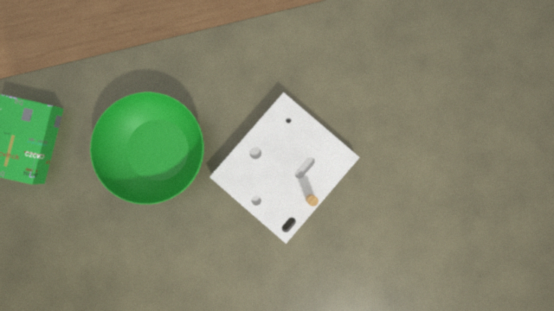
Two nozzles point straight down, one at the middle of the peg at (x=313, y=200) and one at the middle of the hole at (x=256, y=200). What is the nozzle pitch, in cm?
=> 6.4
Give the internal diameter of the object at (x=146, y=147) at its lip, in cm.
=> 12.6
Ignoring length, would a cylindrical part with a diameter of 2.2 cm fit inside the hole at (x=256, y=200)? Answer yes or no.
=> No
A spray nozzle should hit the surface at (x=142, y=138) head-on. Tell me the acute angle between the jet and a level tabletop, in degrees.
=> 90
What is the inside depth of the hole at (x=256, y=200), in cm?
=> 0.6
